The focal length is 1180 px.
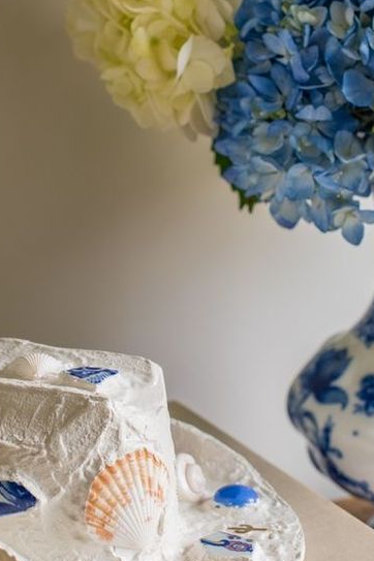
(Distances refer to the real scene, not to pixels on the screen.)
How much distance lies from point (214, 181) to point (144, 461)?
348 mm

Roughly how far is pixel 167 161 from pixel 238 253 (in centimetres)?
9

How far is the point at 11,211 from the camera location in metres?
0.78

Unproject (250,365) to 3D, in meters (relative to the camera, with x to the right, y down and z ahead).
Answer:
(0.05, 0.06, 0.88)

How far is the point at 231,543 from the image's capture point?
56 cm

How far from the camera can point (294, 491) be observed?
657mm

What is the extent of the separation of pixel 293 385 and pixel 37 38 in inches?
10.9

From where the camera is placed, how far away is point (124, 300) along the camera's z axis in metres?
0.82

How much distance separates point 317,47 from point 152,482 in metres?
0.23

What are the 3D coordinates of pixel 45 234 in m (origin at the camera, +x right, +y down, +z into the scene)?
(-0.09, -0.03, 0.79)

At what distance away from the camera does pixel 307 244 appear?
0.89 metres

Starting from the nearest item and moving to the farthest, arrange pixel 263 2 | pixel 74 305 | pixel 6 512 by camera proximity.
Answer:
pixel 6 512
pixel 263 2
pixel 74 305

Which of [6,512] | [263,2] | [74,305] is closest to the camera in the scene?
[6,512]

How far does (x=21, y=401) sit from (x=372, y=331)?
0.92 ft

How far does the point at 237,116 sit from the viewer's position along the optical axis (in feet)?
2.12

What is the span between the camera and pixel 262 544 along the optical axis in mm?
569

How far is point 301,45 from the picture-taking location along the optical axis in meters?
0.60

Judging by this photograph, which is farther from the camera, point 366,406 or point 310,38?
point 366,406

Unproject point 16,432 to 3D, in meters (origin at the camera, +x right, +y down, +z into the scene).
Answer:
(-0.08, 0.07, 0.52)

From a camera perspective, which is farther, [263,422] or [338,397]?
[263,422]

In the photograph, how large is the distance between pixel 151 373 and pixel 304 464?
381mm

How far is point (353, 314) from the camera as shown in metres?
0.93

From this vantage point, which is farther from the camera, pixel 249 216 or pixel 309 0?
pixel 249 216
